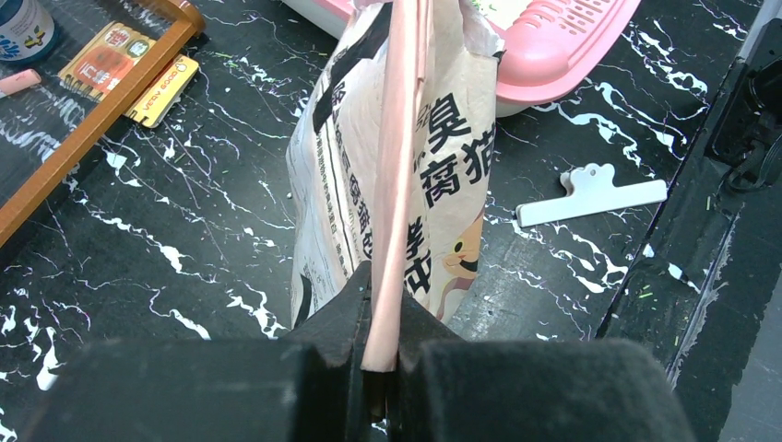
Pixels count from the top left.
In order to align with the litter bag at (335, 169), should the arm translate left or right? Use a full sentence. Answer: With the gripper as reference, the litter bag sits to the left.
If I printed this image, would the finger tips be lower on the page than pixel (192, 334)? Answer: No.
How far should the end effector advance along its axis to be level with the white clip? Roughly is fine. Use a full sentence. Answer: To be level with the white clip, the gripper must still advance 0.17m.
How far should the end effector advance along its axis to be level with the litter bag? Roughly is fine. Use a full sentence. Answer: The along-axis distance from the fingertips to the litter bag works out to 0.05m.
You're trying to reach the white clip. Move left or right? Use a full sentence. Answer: In the photo, the white clip is found to the right of the gripper.
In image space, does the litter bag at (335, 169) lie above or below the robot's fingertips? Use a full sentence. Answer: In the image, the litter bag at (335, 169) is above the robot's fingertips.
